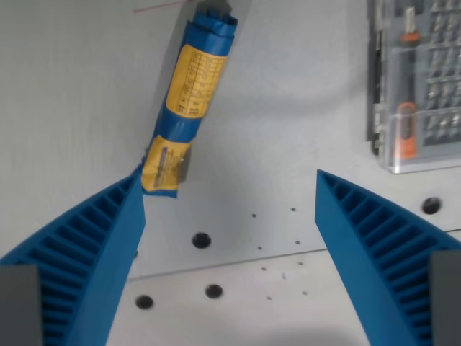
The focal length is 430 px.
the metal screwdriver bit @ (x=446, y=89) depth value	33.5 cm
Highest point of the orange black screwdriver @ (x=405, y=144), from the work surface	2.2 cm
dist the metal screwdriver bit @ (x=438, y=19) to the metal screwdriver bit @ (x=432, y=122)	7.7 cm
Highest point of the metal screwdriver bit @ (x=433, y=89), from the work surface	1.7 cm
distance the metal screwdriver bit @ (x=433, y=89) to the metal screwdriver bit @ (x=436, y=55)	2.5 cm
